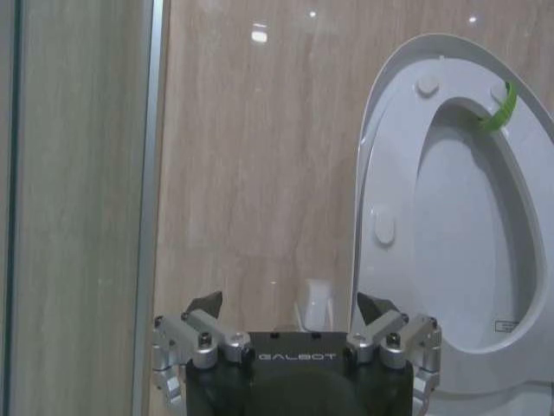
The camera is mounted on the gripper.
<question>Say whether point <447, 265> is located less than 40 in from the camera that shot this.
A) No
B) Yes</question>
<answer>B</answer>
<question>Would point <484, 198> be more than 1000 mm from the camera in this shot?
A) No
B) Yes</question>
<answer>A</answer>
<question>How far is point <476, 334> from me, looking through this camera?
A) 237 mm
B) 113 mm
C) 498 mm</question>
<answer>C</answer>
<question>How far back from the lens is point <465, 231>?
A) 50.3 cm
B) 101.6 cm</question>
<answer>A</answer>
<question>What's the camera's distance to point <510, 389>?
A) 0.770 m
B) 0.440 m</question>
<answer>B</answer>
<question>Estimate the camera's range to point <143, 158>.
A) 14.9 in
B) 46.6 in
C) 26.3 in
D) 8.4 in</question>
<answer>C</answer>
